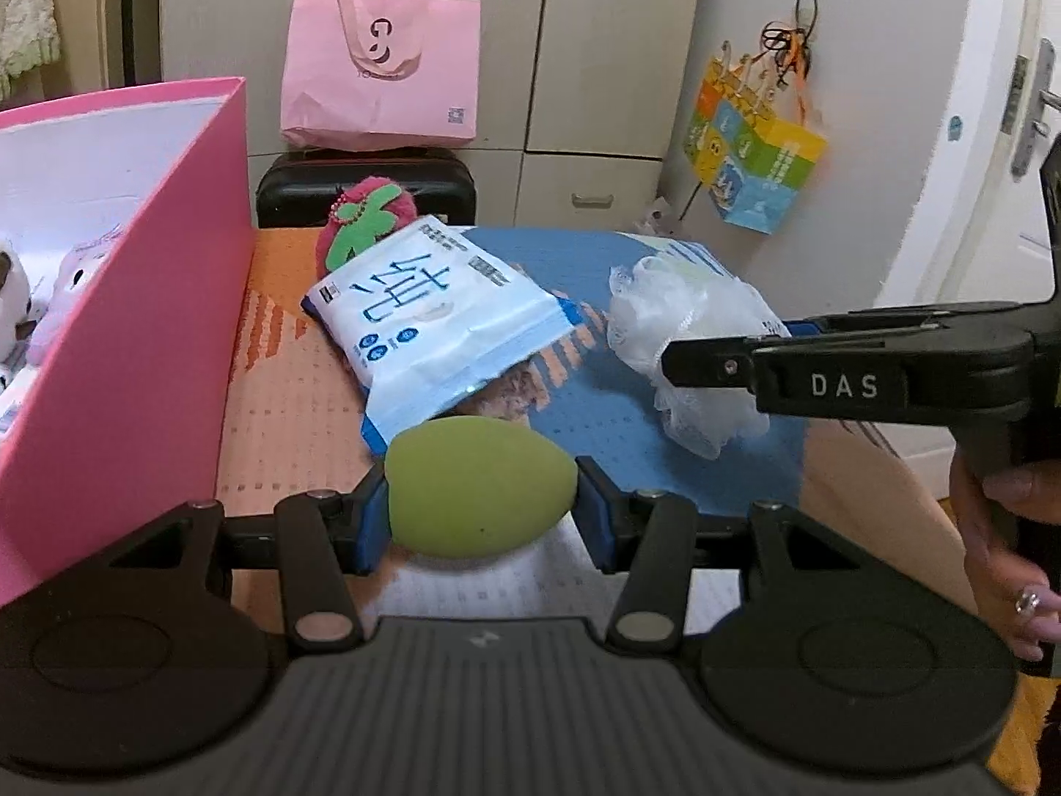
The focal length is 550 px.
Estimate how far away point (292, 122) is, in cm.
76.8
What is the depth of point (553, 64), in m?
0.959
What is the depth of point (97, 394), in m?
0.086
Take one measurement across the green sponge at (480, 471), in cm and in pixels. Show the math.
Real size ≈ 3.8 cm
Edge pixels: (480, 417), (480, 559)
Apparent size = 559 − 417 = 142 px
